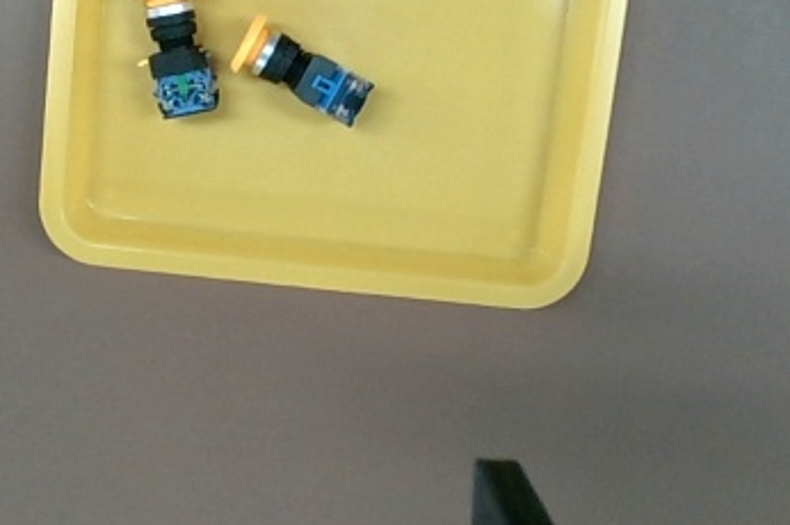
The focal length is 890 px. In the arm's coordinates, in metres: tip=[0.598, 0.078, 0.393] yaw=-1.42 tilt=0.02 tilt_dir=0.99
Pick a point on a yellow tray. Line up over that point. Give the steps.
Yellow tray: at (503, 131)
Spot straight below the gripper: (267, 187)
Offset right in the image ≈ 0.149 m
Offset up in the image ≈ 0.035 m
Image right, in the arm's axes = (cos(yaw), sin(yaw)) = (cos(-1.42), sin(-1.42)) = (0.150, -0.989)
Image up, in the arm's axes = (-sin(yaw), cos(yaw)) = (0.989, 0.150)
Move = offset right × image right + offset up × image up = 0.149 × (0.150, -0.989) + 0.035 × (0.989, 0.150) = (0.057, -0.142) m
New position = tip + move = (0.598, 0.078) + (0.057, -0.142) = (0.655, -0.064) m
Length of the move = √(0.057² + (-0.142)²) = 0.153 m
Lined up before the move (within 0.02 m)? 0.153 ≥ 0.02, so no
